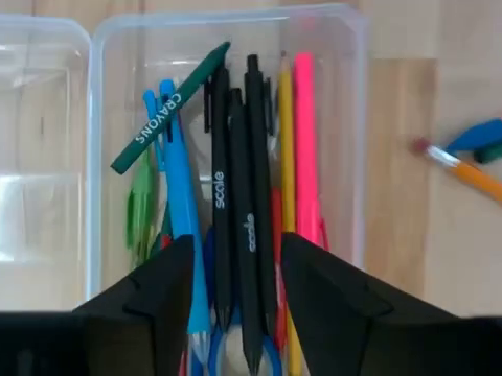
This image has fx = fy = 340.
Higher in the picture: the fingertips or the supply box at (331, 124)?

The supply box at (331, 124).

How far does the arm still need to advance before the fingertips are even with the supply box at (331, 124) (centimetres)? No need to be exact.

9 cm.

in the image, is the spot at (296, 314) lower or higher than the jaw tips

Lower.

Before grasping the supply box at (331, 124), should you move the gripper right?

Yes.

